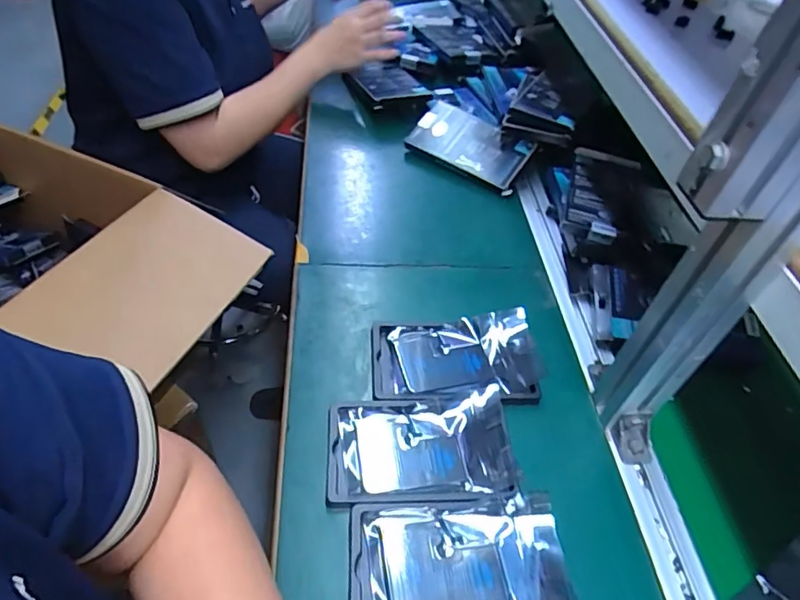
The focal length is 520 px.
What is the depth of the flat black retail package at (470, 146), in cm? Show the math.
Edge pixels: (418, 120), (521, 169)
True span ≈ 16.4 cm
Span in pixels = √((521 − 418)² + (169 − 120)²) = 114 px
Depth = focal length × true span / span in pixels = 520 × 16.4 / 114 = 74.8 cm
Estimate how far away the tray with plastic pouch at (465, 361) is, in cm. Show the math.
Edge pixels: (371, 357), (538, 358)
True span ≈ 16.6 cm
Span in pixels = √((538 − 371)² + (358 − 357)²) = 167 px
Depth = focal length × true span / span in pixels = 520 × 16.6 / 167 = 51.7 cm
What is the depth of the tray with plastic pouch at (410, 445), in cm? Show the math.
Edge pixels: (327, 464), (508, 437)
True span ≈ 15.9 cm
Span in pixels = √((508 − 327)² + (464 − 437)²) = 183 px
Depth = focal length × true span / span in pixels = 520 × 15.9 / 183 = 45.2 cm
